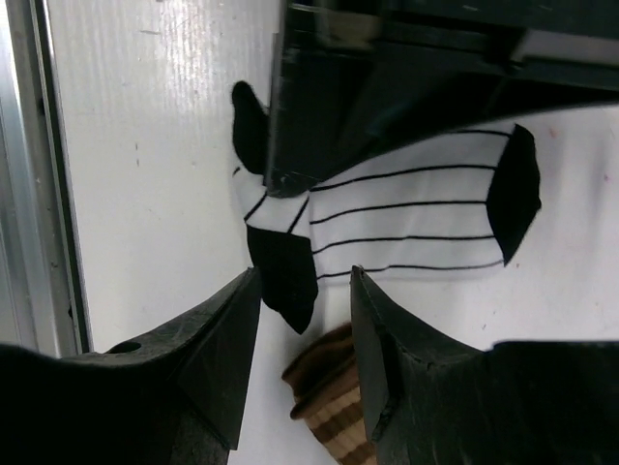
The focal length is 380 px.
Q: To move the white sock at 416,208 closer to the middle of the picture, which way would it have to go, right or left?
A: left
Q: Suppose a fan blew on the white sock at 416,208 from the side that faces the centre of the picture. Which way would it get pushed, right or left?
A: right
